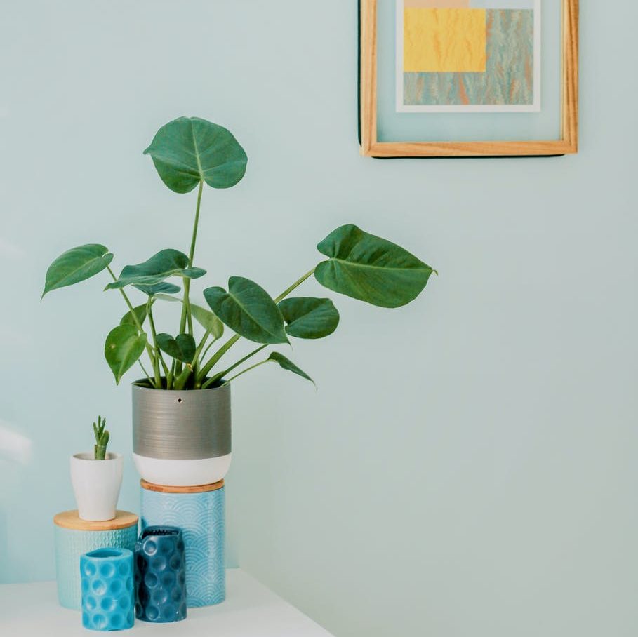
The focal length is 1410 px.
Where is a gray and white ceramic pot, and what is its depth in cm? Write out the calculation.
Location: (182, 435)
Edges: (133, 405), (229, 464)
Apparent span = sqrt((229 - 133)**2 + (464 - 405)**2) = 113 px
Real span ~ 13.7 cm
Depth = focal length * real span / apparent span = 1410 * 13.7 / 113 = 170.9 cm
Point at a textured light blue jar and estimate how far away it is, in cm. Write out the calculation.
Location: (194, 535)
Edges: (175, 487), (220, 601)
Apparent span = sqrt((220 - 175)**2 + (601 - 487)**2) = 123 px
Real span ~ 14.9 cm
Depth = focal length * real span / apparent span = 1410 * 14.9 / 123 = 170.8 cm
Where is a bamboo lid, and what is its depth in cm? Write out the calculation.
Location: (95, 526)
Edges: (53, 521), (137, 521)
Apparent span = 137 - 53 = 84 px
Real span ~ 10.1 cm
Depth = focal length * real span / apparent span = 1410 * 10.1 / 84 = 169.5 cm
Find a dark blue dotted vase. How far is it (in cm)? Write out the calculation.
Location: (161, 575)
Edges: (160, 526), (161, 622)
Apparent span = sqrt((161 - 160)**2 + (622 - 526)**2) = 96 px
Real span ~ 11.4 cm
Depth = focal length * real span / apparent span = 1410 * 11.4 / 96 = 167.4 cm
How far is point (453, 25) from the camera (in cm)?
192.5
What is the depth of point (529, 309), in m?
1.975
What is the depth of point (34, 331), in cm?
185.0
